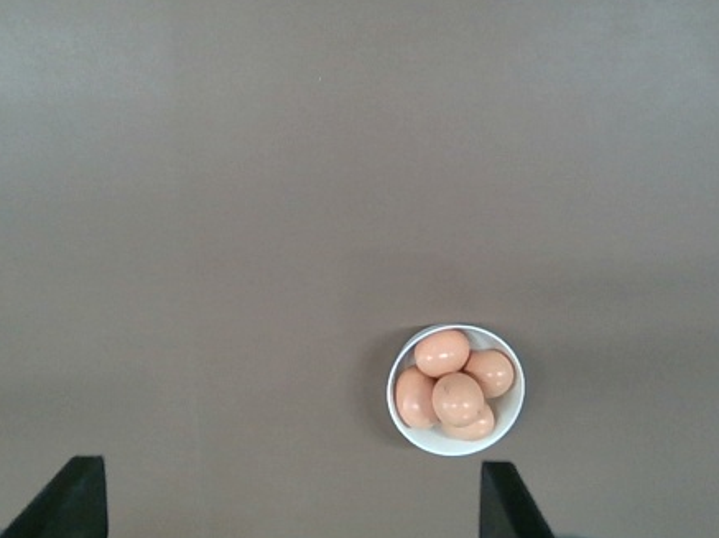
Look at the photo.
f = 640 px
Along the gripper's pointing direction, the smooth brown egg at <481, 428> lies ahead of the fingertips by thirty-six centimetres.
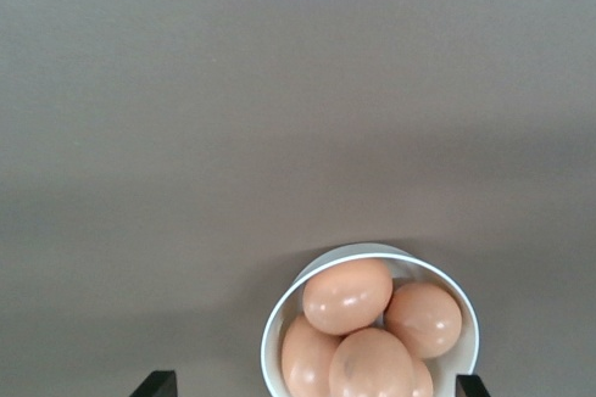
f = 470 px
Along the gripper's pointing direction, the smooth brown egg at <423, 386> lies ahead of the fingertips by nine centimetres.
